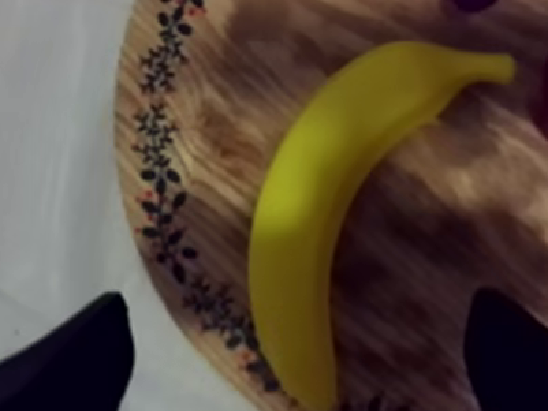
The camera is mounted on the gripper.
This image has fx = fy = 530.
**How far away does the spot at pixel <461, 94> sit from the point where this was shot?
A: 19.1 centimeters
B: 29.0 centimeters
C: 12.6 centimeters**
A

**At what distance from the camera does the spot at pixel <403, 408> appear?
A: 9.5 centimeters
B: 19.8 centimeters**
B

**Depth estimate for the spot at pixel <349, 58>, please.
A: 20.4 centimeters
B: 43.4 centimeters
C: 4.5 centimeters
D: 9.5 centimeters**
A

